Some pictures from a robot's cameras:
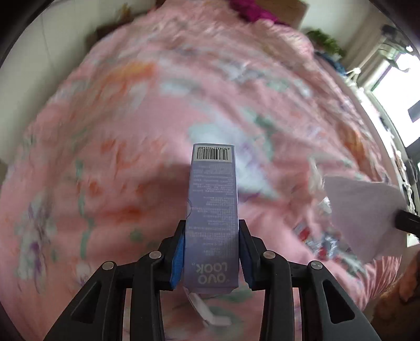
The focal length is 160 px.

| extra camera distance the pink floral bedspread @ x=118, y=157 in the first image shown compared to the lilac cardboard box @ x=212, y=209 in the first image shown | 0.031 metres |
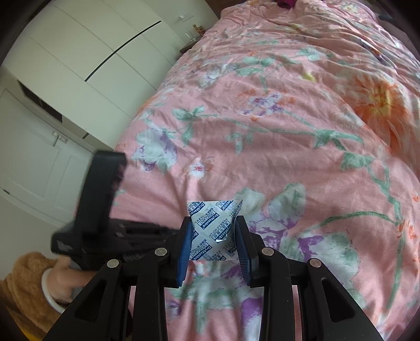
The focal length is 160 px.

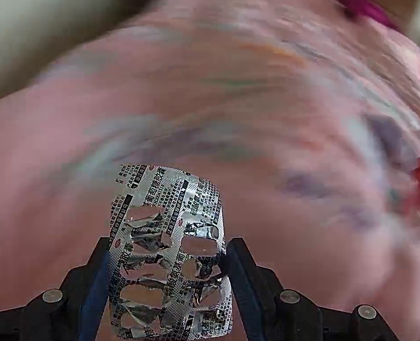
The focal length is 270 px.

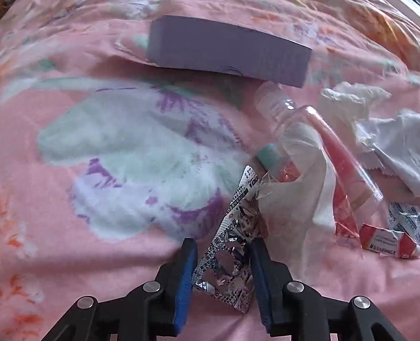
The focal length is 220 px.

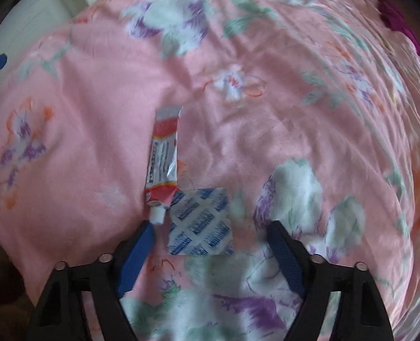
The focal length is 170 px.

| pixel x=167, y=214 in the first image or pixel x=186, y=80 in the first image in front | Pixel x=167, y=214 in the first image |
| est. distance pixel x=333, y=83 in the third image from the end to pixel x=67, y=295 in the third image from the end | 0.466 metres |
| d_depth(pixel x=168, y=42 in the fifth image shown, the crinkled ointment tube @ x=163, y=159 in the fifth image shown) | 0.024 metres |
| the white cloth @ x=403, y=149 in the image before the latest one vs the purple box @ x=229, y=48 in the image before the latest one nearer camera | The purple box |
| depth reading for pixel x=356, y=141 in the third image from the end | 0.353 metres |
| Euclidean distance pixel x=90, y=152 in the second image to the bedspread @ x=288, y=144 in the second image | 2.034 metres |
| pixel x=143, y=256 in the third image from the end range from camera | 0.104 metres |
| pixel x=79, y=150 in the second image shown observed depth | 1.379 metres |
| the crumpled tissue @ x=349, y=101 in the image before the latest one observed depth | 0.161 metres |
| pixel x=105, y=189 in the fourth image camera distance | 0.109 metres |
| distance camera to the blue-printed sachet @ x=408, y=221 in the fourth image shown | 0.146 metres |
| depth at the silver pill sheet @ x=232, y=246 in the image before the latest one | 0.112 metres |
